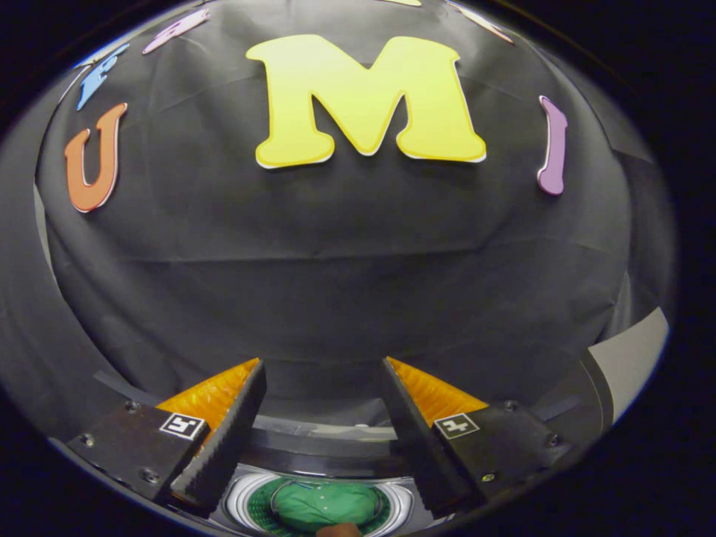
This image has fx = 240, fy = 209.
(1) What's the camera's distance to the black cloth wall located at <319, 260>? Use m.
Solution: 0.416
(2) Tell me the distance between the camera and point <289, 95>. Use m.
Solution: 0.261
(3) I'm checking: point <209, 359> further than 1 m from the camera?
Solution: No
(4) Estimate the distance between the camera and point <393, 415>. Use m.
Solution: 0.109
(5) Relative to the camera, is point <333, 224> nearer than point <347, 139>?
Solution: No
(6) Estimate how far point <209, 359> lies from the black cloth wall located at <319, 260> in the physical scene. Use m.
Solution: 0.505
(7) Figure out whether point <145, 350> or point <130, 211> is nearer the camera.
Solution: point <130, 211>
